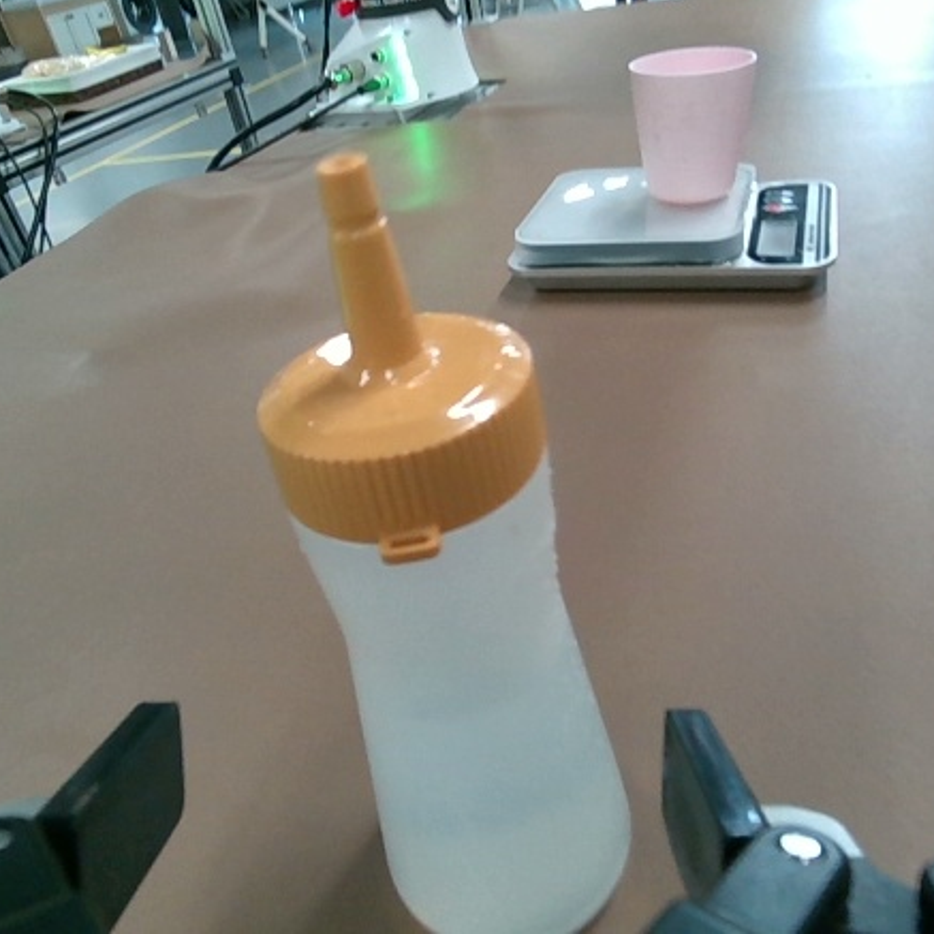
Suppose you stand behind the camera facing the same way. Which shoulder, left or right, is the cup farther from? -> left
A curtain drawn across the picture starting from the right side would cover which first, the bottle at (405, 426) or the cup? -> the cup
